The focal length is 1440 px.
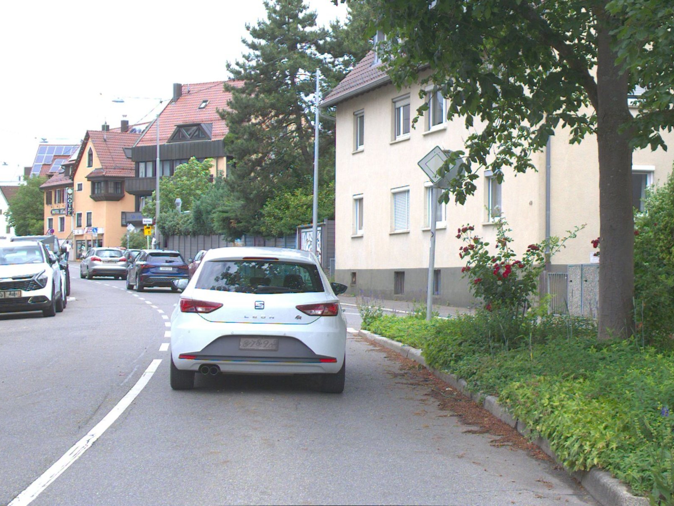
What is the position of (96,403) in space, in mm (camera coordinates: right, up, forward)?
(-2175, -1354, 13062)

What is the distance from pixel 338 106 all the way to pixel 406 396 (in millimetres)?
36978

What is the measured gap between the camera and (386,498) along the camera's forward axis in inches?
330

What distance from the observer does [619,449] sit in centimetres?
849

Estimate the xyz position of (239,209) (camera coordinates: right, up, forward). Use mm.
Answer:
(-4149, 1826, 61563)

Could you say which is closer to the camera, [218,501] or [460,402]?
[218,501]

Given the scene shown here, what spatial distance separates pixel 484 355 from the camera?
626 inches

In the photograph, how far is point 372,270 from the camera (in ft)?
159

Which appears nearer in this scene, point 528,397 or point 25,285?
point 528,397

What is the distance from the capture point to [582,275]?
3324 cm

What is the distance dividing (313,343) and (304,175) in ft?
148

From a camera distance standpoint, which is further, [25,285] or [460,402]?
[25,285]

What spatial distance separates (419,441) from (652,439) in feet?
9.20

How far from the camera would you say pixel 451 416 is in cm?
1275

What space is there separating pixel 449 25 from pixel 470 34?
243 millimetres

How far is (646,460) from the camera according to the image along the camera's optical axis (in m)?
7.96

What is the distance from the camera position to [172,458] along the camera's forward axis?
9.74 metres

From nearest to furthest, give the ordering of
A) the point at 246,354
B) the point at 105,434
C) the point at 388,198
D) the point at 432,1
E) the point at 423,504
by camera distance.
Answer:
1. the point at 423,504
2. the point at 105,434
3. the point at 246,354
4. the point at 432,1
5. the point at 388,198

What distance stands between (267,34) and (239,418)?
47.4 m

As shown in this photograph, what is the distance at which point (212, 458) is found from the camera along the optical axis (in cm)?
962

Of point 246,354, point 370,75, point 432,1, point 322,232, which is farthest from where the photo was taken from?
point 322,232

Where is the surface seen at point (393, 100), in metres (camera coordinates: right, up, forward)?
(1.83, 4.87, 46.61)

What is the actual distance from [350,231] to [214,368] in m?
37.9
